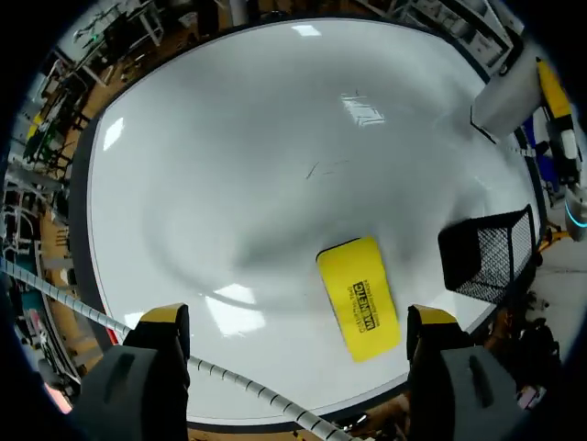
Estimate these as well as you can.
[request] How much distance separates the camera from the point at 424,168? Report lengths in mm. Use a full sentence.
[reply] The depth of the point at 424,168 is 176 mm.
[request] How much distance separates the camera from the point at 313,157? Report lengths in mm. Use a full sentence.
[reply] The depth of the point at 313,157 is 176 mm.
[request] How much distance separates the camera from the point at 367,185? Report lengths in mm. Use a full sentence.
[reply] The depth of the point at 367,185 is 174 mm.
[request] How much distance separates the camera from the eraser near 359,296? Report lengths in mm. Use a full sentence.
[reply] The depth of the eraser near 359,296 is 142 mm.
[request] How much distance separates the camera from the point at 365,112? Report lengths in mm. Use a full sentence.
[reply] The depth of the point at 365,112 is 181 mm.
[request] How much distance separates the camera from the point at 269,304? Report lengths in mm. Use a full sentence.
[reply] The depth of the point at 269,304 is 165 mm.
